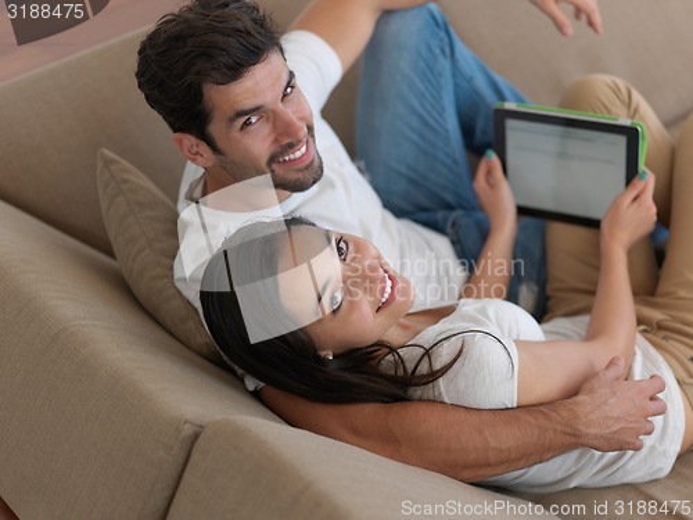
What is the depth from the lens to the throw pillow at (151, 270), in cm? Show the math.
Opposite edges: (101, 148), (225, 366)
Physical span parallel to the image plane ≈ 34.8 cm
Span in the image = sqrt((225 - 101)^2 + (366 - 148)^2) = 251 px
Focal length ≈ 970 px
Depth = focal length * physical span / span in the image = 970 * 34.8 / 251 = 134.5 cm
